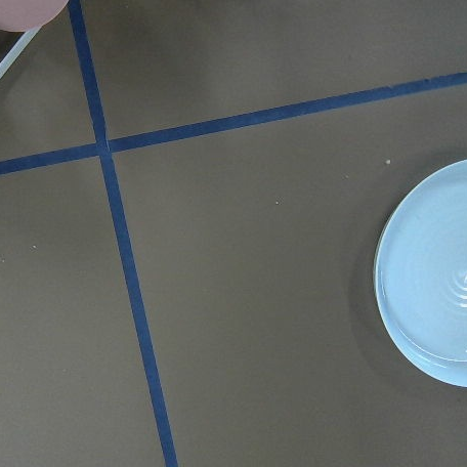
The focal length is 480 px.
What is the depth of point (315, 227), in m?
0.382
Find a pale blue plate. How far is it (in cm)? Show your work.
Position in the image: (454, 272)
Opposite edges: (438, 170), (438, 379)
Apparent span = 379 - 170 = 209 px
Actual span ≈ 16.9 cm
Depth = focal length × actual span / apparent span = 480 × 16.9 / 209 = 38.8 cm
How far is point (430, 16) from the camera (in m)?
0.379
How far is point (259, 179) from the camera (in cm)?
37.4
